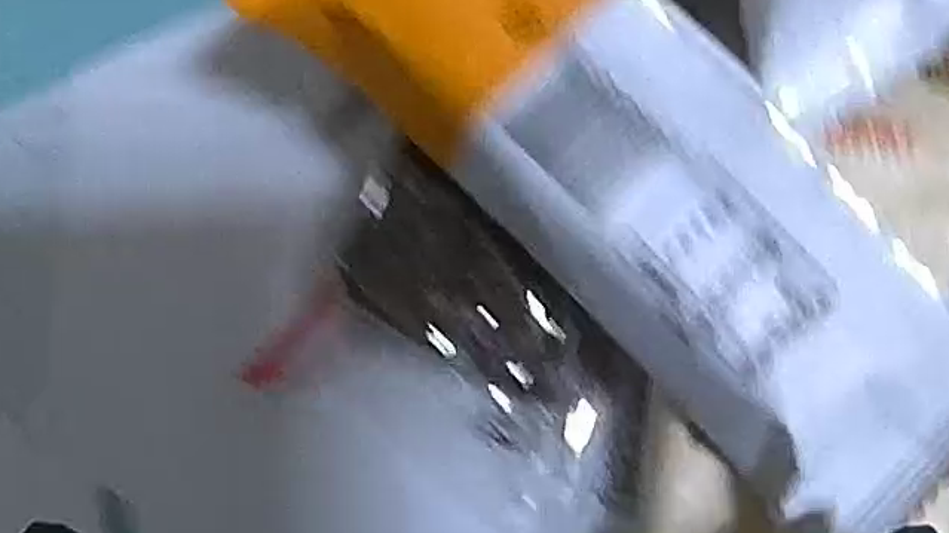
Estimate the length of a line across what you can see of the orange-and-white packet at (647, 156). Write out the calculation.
True size ≈ 3.9 cm
Edge pixels: (544, 264), (737, 64)
Size in pixels = sqrt((737 - 544)^2 + (264 - 64)^2) = 278 px
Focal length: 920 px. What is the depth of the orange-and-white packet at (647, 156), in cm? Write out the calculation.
Distance from the camera = focal length * true size / size in pixels = 920 * 3.9 / 278 = 12.9 cm
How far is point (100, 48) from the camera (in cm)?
18.0
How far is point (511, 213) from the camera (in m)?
0.130
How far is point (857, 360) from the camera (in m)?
0.115
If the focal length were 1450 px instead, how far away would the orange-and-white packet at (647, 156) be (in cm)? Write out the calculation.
Distance from the camera = focal length * true size / size in pixels = 1450 * 3.9 / 278 = 20.3 cm
